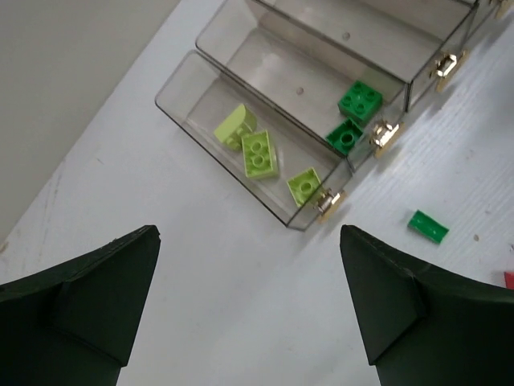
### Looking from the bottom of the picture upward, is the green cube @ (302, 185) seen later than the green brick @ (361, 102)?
No.

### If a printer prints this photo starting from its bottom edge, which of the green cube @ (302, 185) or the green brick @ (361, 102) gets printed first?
The green cube.

